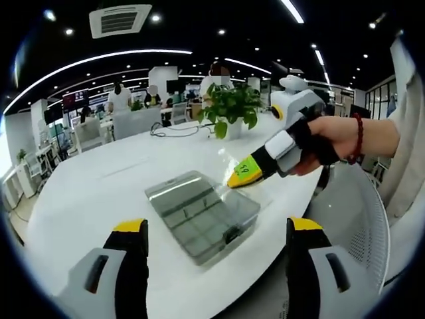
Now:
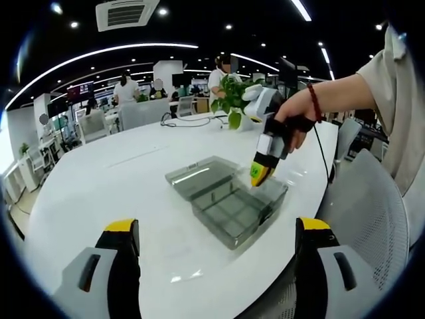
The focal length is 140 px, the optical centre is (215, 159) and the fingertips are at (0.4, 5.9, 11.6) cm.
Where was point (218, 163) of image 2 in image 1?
[196, 178]
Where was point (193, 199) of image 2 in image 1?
[166, 215]
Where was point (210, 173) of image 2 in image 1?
[187, 188]
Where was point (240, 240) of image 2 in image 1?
[204, 257]
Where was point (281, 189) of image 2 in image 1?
[255, 206]
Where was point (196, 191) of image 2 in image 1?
[171, 206]
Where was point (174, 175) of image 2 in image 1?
[152, 190]
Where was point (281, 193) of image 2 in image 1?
[255, 210]
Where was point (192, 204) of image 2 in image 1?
[164, 221]
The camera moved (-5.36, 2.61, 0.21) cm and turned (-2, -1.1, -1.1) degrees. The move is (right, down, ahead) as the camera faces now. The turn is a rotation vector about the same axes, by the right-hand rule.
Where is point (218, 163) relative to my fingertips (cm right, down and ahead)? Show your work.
Match in image 1: (196, 178)
Lens distortion: small
Without the rotation = (196, 178) rotated by (2, 1.1, 1.1) degrees = (198, 173)
Parallax in x = 198 - 218 = -20 px
Pixels from centre = 198 - 215 = -17 px
Depth = (focal length · move right - pixels from centre · move ahead) / parallax = (140 · (-5.36) - (-17) · 0.21) / (-20) = (-750.4 - (-3.57)) / (-20) = -746.83 / (-20) = 37.3 cm
Right of the camera ≈ 0.6 cm
Down from the camera ≈ 1.3 cm
From the fingertips = (right, down, depth) - fingertips = (0.6, 1.3, 37.3) - (0.4, 5.9, 11.6) = (0.2, -4.6, 25.7) cm
Between the fingers? no
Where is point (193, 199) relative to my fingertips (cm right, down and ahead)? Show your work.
Match in image 1: (166, 215)
Lens distortion: too large to triangulate
Depth ≈ 24.6 cm
Right of the camera ≈ -4.1 cm
Down from the camera ≈ 7.3 cm
From the fingertips = (right, down, depth) - fingertips = (-4.1, 7.3, 24.6) - (0.4, 5.9, 11.6) = (-4.5, 1.4, 13.0) cm
Between the fingers? no
